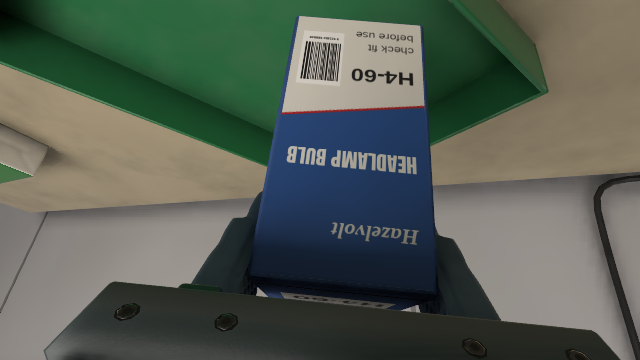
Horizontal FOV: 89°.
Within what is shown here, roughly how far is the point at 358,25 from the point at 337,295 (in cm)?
11.6

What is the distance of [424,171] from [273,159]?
0.177ft

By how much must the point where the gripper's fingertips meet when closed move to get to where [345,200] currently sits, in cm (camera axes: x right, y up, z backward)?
(-0.1, 1.0, 5.1)

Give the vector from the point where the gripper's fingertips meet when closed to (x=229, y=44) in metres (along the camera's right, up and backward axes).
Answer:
(-0.088, 0.135, -0.121)

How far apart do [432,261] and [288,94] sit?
0.267ft

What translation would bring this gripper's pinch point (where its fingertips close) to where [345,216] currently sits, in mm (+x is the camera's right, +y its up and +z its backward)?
(-2, 5, 54)

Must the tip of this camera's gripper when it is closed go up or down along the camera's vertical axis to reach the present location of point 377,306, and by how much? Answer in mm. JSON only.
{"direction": "down", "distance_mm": 32}

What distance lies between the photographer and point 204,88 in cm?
33.8

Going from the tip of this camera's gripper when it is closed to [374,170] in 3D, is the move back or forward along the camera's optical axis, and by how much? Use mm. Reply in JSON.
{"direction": "back", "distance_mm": 46}

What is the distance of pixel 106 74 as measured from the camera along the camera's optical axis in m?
0.31

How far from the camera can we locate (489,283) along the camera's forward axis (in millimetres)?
447

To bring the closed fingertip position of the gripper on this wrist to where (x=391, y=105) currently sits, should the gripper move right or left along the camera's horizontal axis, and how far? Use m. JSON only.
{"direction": "right", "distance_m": 0.018}

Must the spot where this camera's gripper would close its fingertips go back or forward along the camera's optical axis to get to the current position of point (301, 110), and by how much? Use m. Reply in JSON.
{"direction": "back", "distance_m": 0.035}

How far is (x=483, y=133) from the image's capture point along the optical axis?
374 mm

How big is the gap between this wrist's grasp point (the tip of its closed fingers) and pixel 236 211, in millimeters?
515

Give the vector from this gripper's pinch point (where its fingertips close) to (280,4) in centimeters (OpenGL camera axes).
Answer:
(-4.0, 14.9, -8.3)

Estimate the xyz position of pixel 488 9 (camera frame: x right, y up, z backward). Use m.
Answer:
(0.109, 0.111, -0.212)

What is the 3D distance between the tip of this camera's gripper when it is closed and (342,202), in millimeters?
53

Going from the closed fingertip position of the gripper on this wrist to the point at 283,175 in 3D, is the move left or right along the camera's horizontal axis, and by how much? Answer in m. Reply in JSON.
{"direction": "left", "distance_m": 0.023}

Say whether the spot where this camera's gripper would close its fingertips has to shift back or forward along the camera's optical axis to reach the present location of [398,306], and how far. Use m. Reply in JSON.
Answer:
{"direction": "back", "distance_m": 0.036}
